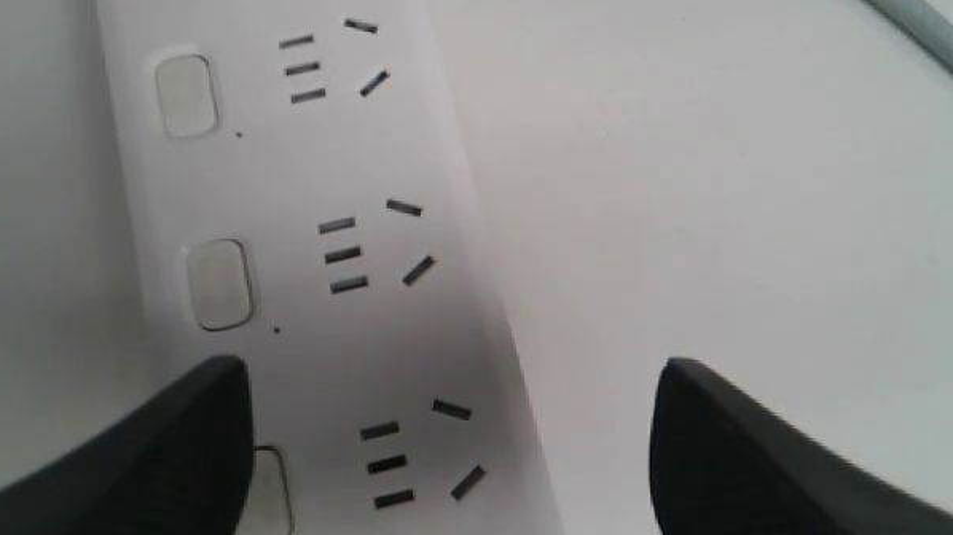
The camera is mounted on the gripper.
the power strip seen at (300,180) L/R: left
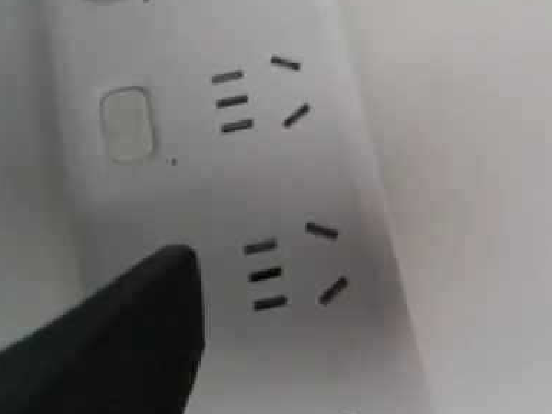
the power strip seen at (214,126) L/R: left
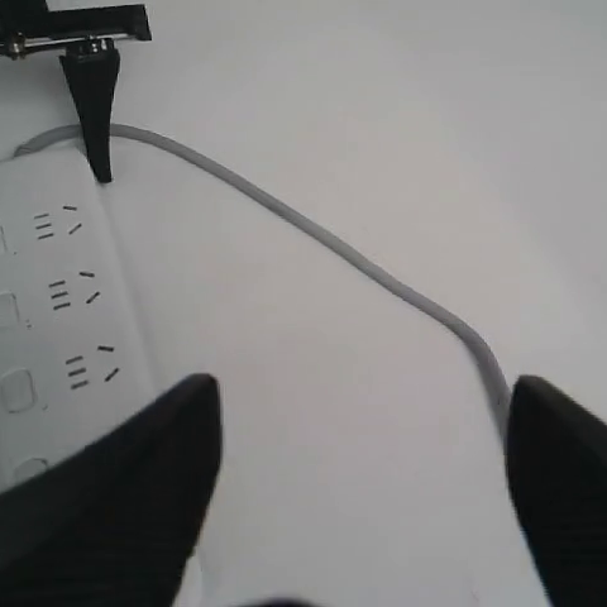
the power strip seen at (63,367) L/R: left
